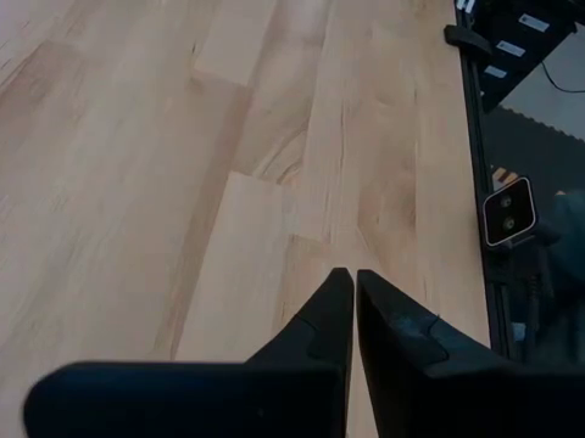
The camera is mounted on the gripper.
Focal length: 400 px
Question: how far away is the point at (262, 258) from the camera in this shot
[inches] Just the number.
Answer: 9.7

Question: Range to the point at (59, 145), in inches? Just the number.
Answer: 9.7

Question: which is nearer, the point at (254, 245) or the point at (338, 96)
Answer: point at (254, 245)

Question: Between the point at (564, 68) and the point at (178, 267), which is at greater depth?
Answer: point at (564, 68)

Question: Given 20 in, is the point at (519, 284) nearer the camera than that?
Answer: Yes.

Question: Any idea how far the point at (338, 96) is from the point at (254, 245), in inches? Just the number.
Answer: 6.3

